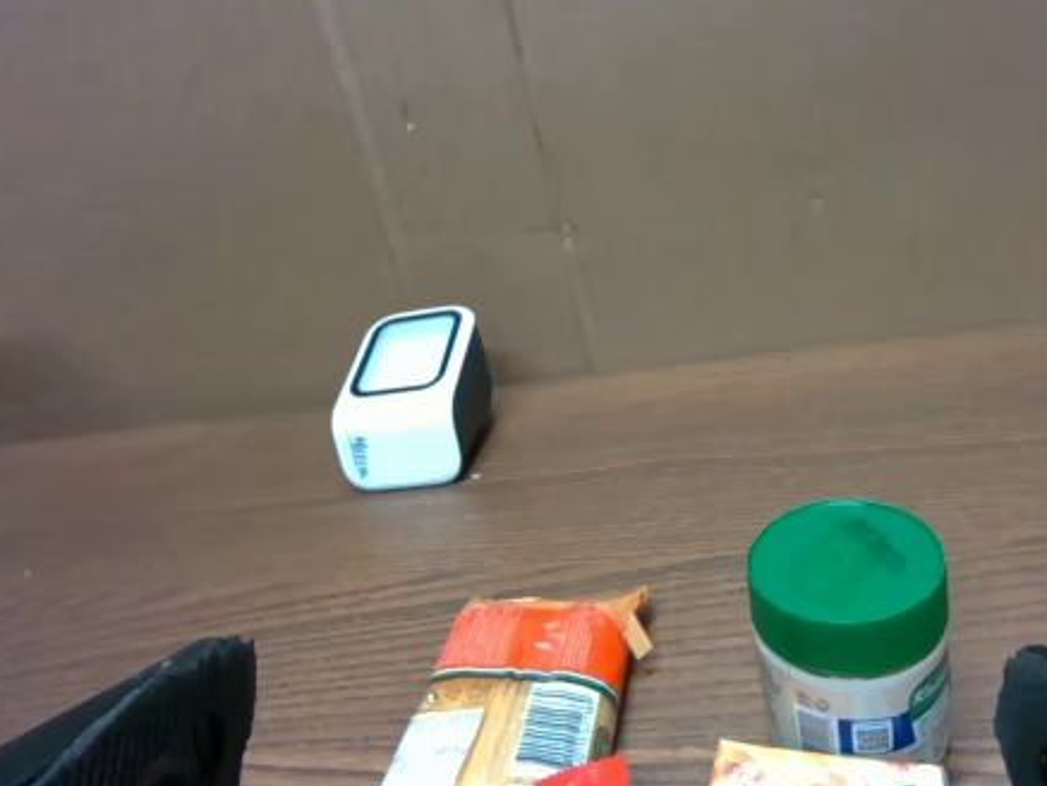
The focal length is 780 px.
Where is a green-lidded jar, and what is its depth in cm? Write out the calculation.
Pixel: (846, 559)
Edge pixels: (845, 501), (852, 752)
Size in pixels = √((852 - 845)² + (752 - 501)²) = 251 px
Real size ≈ 8.5 cm
Depth = focal length × real size / size in pixels = 780 × 8.5 / 251 = 26.4 cm
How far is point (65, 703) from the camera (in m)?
0.40
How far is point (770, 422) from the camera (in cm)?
52.5
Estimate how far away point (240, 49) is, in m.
0.59
